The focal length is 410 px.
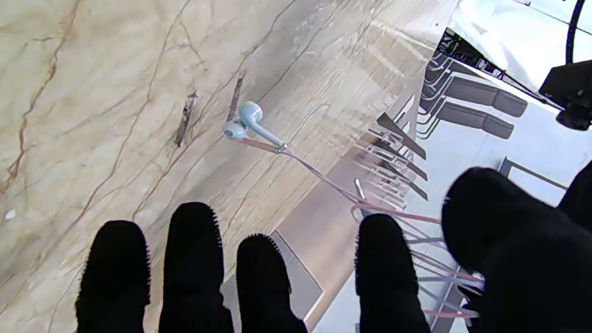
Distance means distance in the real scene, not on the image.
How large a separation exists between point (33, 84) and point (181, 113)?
104mm

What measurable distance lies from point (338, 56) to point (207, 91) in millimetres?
225

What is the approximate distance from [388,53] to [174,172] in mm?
456

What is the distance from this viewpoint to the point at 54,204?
208 mm

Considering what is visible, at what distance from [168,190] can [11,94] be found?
0.490ft

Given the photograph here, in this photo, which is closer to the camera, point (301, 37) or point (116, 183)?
point (116, 183)

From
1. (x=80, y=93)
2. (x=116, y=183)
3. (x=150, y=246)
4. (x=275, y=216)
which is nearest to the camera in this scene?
(x=80, y=93)

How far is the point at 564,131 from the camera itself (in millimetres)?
1183

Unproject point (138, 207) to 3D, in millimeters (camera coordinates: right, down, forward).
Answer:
(-108, 28, 277)

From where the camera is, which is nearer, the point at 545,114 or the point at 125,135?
the point at 125,135

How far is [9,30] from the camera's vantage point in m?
0.145

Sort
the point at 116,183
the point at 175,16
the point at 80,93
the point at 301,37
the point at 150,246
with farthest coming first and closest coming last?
the point at 301,37
the point at 150,246
the point at 116,183
the point at 175,16
the point at 80,93

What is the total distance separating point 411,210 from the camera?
820 mm

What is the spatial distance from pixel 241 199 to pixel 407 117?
79.7 cm

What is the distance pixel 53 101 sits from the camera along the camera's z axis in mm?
176

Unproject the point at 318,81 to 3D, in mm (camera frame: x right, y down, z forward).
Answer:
(24, -92, 445)

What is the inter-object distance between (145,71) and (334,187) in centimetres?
60.5

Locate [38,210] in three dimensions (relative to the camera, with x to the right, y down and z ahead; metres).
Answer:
(-0.129, 0.022, 0.201)

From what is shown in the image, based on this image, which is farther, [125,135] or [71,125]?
[125,135]

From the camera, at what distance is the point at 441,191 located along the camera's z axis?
90.3cm

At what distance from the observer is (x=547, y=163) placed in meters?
1.087

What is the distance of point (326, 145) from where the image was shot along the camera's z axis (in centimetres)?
62.6

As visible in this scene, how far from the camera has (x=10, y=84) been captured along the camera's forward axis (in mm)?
156
